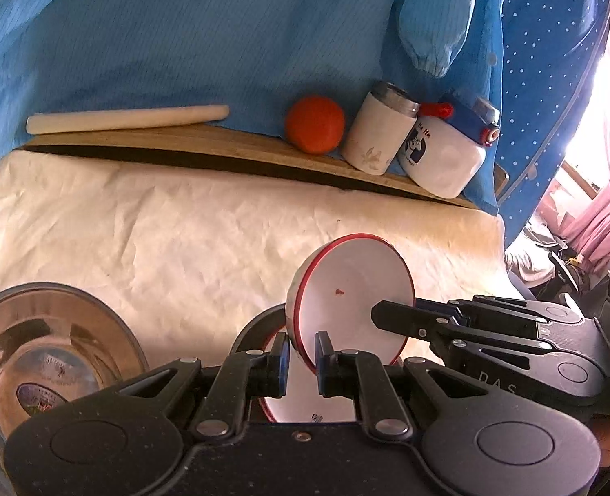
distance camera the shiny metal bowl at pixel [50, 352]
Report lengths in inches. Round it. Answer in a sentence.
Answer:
The scene depth at the shiny metal bowl at pixel [50, 352] is 6 inches.
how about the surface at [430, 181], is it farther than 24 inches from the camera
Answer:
No.
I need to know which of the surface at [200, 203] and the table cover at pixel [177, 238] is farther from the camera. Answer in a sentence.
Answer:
Comparing the surface at [200, 203] with the table cover at pixel [177, 238], the object at greater depth is the surface at [200, 203].
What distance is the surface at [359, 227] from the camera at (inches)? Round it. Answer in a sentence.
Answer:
The z-distance from the camera to the surface at [359, 227] is 16 inches.
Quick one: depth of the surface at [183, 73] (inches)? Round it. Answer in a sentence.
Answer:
Seen from the camera, the surface at [183, 73] lies at a depth of 11 inches.
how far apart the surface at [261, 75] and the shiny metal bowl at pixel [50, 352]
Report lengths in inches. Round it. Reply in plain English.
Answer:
Straight-line distance, the surface at [261, 75] to the shiny metal bowl at pixel [50, 352]: 14 inches.
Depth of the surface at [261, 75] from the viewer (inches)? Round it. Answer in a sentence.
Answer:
The surface at [261, 75] appears at a camera distance of 12 inches.
